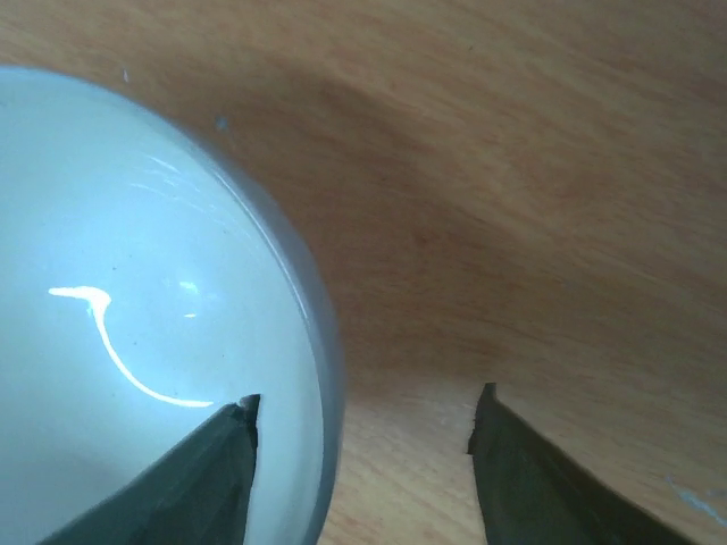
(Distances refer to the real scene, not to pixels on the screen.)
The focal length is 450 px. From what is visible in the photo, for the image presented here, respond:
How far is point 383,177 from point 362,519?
110 millimetres

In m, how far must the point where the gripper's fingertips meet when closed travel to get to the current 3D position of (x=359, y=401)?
0.046

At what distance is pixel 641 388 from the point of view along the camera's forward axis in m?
0.130

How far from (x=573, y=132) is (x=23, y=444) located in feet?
0.601

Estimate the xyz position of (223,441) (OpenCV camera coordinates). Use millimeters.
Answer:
(-23, 29, 76)

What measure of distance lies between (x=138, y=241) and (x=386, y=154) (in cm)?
7.4

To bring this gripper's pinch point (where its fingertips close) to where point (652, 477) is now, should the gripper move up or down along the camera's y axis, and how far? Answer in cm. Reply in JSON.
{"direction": "down", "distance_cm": 2.9}

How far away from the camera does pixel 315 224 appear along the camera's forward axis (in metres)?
0.135

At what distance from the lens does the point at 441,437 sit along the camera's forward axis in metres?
0.139

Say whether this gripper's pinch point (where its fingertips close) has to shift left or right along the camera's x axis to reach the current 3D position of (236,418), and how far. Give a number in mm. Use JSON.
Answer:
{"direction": "left", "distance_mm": 24}

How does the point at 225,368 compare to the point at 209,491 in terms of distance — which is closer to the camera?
the point at 209,491

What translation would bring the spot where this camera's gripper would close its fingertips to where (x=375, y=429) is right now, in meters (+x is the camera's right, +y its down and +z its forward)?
(0.004, 0.017, 0.045)

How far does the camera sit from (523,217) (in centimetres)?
12.8

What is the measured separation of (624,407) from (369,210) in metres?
0.095

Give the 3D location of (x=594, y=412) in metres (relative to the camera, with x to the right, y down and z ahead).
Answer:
(0.070, 0.043, 0.132)

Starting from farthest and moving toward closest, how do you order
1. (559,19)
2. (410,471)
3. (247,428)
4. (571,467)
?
(410,471) > (559,19) > (247,428) > (571,467)

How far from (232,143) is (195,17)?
3.9 centimetres

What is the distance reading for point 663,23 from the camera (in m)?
0.118

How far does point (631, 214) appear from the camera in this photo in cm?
12.5

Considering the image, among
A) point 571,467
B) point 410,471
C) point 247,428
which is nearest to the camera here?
point 571,467

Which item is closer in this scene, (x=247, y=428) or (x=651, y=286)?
(x=247, y=428)

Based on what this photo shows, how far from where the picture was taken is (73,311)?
130 mm

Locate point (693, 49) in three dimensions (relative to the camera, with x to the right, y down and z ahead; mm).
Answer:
(89, -59, 118)

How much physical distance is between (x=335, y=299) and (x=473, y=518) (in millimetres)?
83

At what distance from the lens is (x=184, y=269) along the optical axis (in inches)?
4.95

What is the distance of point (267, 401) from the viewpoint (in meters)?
0.125

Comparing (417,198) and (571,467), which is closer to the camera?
(571,467)
